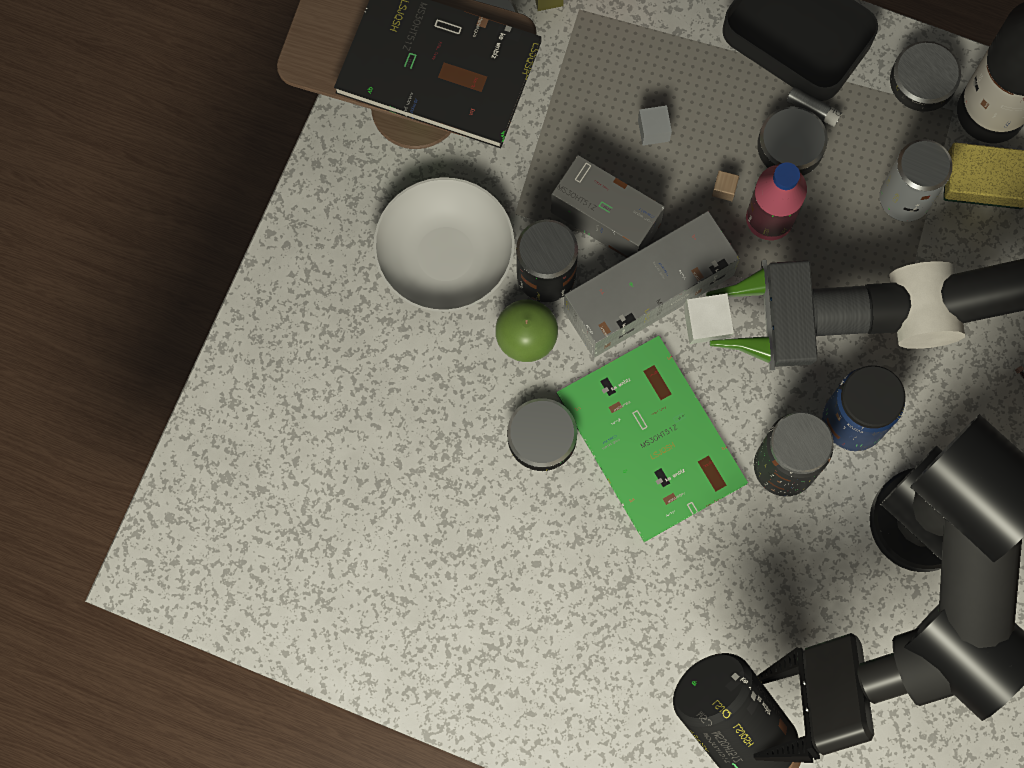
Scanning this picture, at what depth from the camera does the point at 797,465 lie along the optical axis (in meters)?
2.028

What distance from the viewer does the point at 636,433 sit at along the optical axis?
2.182 m

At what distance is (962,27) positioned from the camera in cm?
306.6

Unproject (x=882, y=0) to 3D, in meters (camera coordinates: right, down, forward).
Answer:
(0.639, -0.661, 3.080)

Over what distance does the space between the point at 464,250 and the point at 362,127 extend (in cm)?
21.3

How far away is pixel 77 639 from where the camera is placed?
2837 mm

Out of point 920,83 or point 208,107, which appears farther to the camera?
point 208,107

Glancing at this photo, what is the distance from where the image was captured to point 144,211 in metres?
3.004

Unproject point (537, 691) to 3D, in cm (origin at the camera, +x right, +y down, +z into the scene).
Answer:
(3.0, 36.5, 212.0)

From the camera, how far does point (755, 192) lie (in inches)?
85.04

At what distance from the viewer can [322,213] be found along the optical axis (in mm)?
2262

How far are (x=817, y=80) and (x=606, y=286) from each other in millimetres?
411

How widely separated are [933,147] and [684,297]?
34.7 centimetres

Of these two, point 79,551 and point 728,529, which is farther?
point 79,551

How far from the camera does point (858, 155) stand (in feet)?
7.455

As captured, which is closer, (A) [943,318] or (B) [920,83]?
(A) [943,318]

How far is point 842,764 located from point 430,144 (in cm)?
91.6
